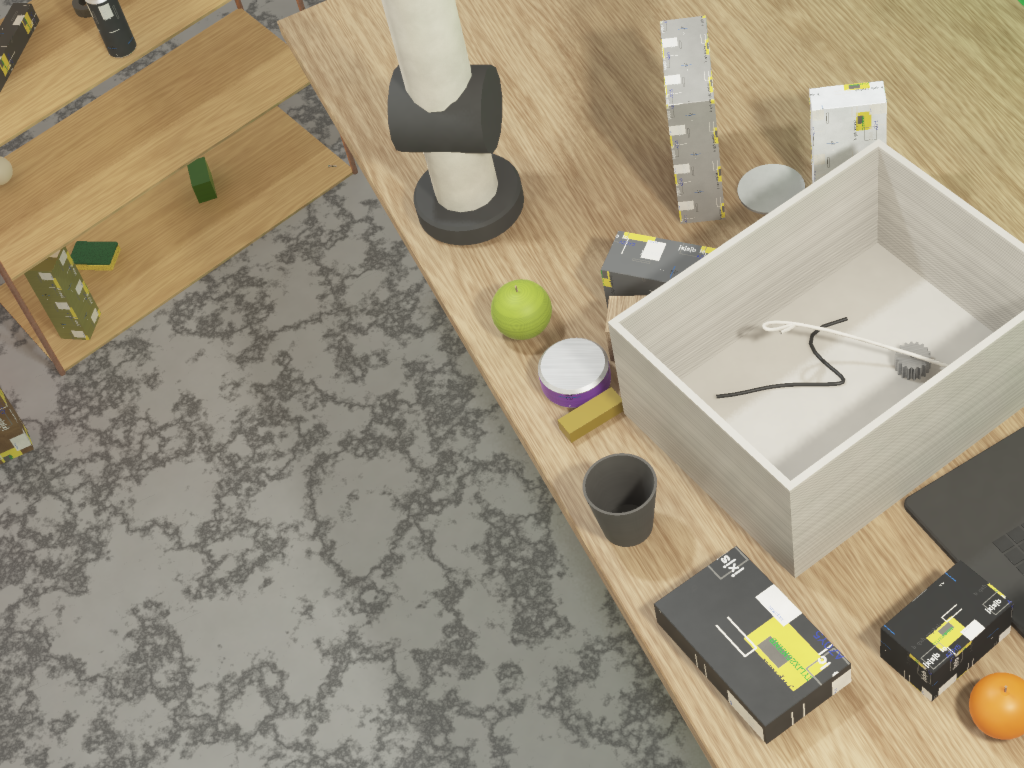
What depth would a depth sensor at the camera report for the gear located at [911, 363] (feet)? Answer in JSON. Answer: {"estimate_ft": 6.6}
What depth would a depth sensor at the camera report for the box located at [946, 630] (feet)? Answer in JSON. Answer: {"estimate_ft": 5.7}
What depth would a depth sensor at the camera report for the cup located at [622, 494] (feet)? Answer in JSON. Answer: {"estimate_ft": 6.4}
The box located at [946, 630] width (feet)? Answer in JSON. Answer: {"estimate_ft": 0.3}
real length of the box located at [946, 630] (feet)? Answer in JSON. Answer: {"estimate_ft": 0.4}
